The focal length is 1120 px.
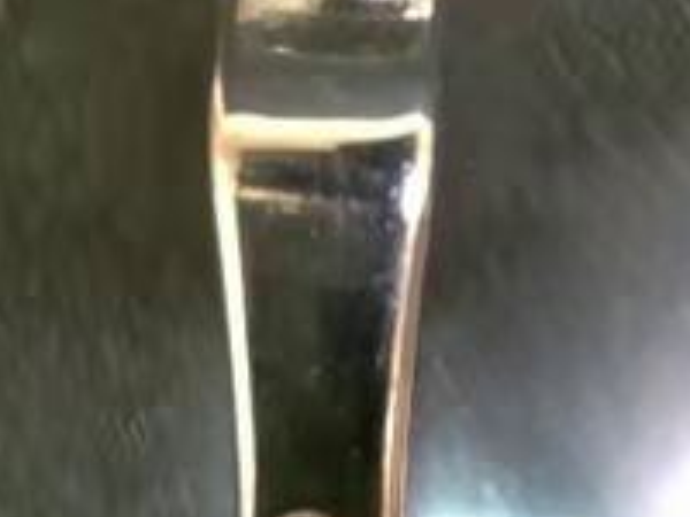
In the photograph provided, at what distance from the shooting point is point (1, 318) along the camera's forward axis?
0.228m

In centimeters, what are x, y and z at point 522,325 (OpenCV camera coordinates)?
(3.4, 1.3, 21.7)

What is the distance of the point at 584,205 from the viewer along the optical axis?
0.704 feet

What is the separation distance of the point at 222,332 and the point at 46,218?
0.043m

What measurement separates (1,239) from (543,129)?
111mm

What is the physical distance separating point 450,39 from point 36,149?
86 millimetres

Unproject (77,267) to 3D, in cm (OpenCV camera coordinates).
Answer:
(-5.5, 0.2, 22.6)

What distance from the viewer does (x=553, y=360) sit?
0.216 m

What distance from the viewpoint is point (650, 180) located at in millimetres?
213

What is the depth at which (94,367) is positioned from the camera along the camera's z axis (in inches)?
8.90

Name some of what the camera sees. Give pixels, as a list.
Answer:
- wrench (326,153)

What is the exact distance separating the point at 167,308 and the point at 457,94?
7.1 centimetres

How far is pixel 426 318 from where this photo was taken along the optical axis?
21.8cm

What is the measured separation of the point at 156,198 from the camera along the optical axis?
22.3 centimetres

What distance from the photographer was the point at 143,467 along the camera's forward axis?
0.226 meters
